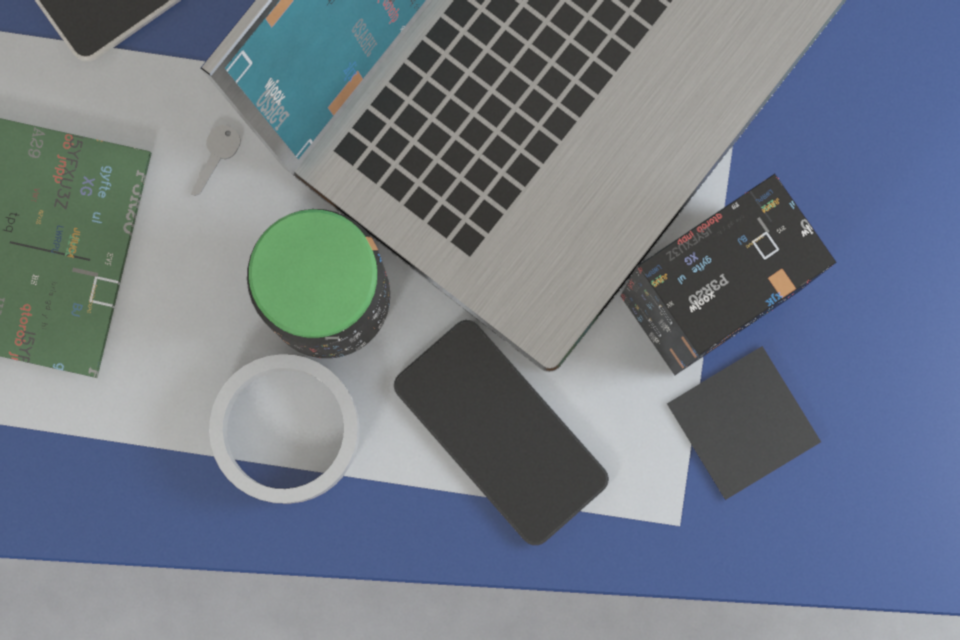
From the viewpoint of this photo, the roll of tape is 1.34 metres away.
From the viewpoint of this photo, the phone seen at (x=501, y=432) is 1.36 metres away.
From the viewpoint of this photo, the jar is 1.25 metres away.
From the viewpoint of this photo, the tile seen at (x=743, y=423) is 1.36 metres away.
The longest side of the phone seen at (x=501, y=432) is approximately 0.14 metres.
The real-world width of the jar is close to 0.08 metres.
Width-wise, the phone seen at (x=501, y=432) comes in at 0.07 metres.
